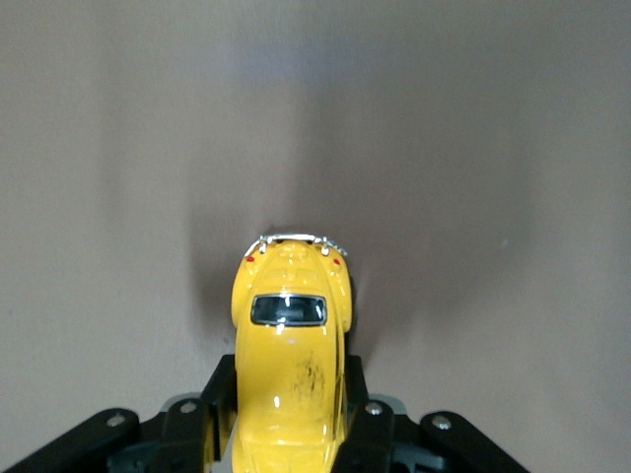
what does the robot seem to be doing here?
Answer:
It's gripping a yellow toy car between its two black fingers, over a plain grey surface.
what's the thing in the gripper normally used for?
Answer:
playing with or displaying
Need the farther of point column 134, row 72 and the car at column 289, row 366 from the camera.
Answer:
point column 134, row 72
From point column 134, row 72, how far is the car at column 289, row 366?
Answer:
130 mm
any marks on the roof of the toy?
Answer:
Yes, there's a patch of dark scuffs or smudges on the roof.
